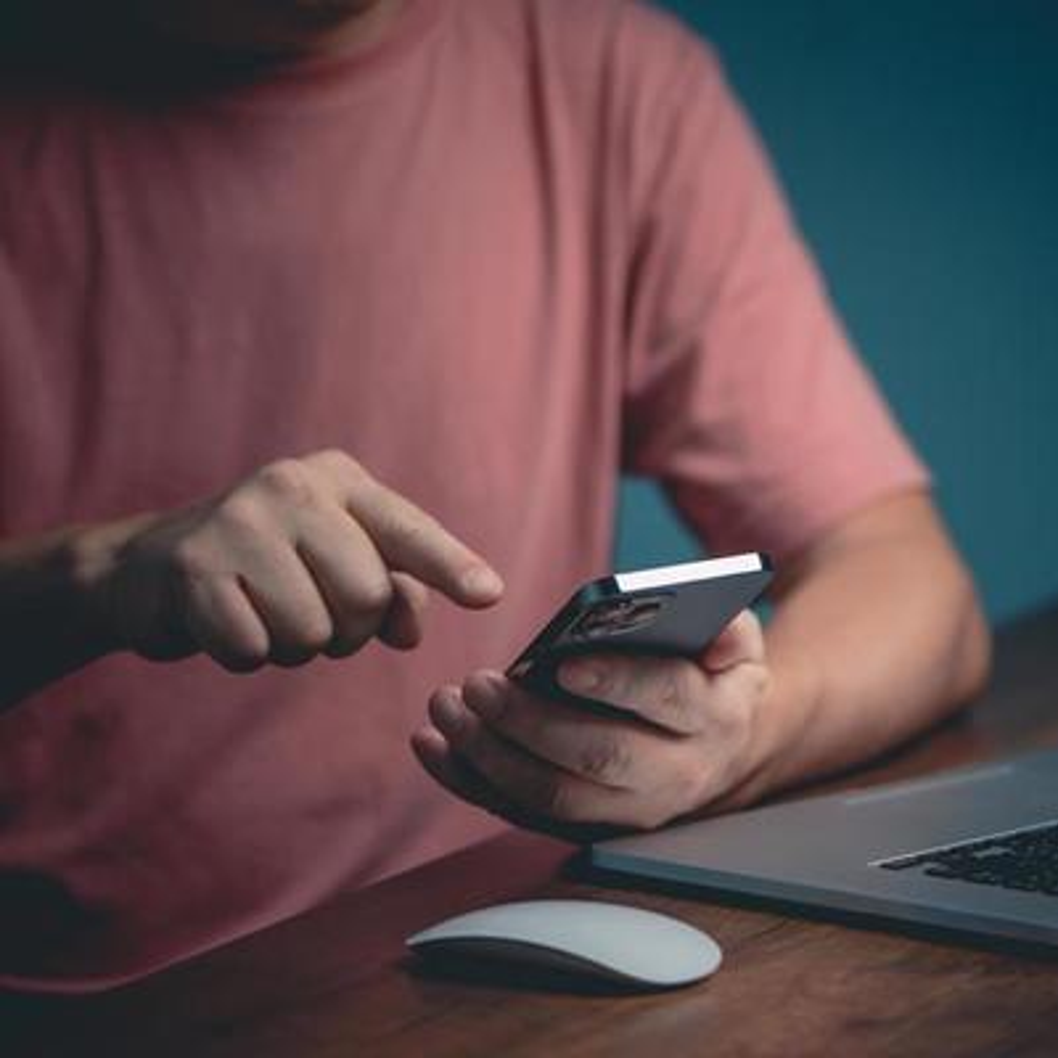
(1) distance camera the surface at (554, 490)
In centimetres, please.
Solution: 166 centimetres, roughly.
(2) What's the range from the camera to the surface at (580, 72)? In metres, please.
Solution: About 1.68 metres.
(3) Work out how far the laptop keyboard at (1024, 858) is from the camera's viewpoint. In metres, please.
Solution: About 1.21 metres.
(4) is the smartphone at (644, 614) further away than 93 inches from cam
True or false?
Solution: False.
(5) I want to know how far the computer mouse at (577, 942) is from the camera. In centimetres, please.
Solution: 109 centimetres from the camera.
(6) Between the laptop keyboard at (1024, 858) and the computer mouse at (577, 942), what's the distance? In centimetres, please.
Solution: They're about 20 centimetres apart.
